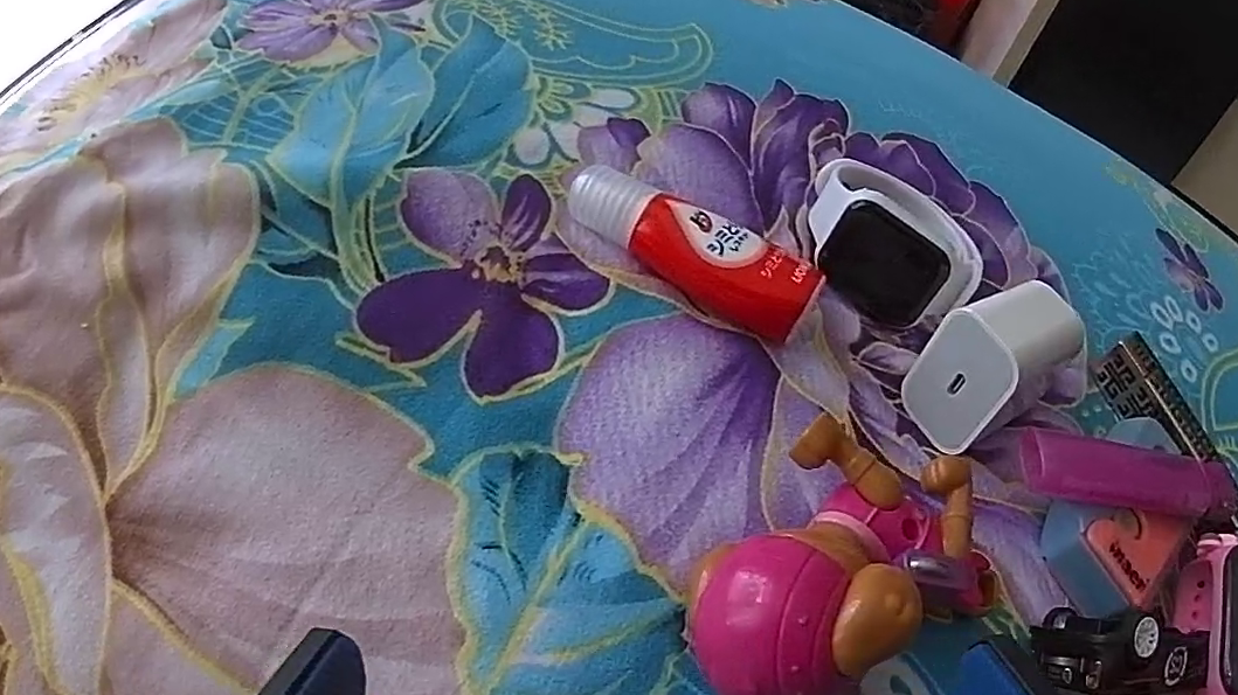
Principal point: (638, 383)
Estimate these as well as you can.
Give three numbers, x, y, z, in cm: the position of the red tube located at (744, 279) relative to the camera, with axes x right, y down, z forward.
[2.3, -3.8, 18.6]

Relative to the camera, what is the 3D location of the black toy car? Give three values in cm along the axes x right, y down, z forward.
[11.1, 5.6, 13.7]

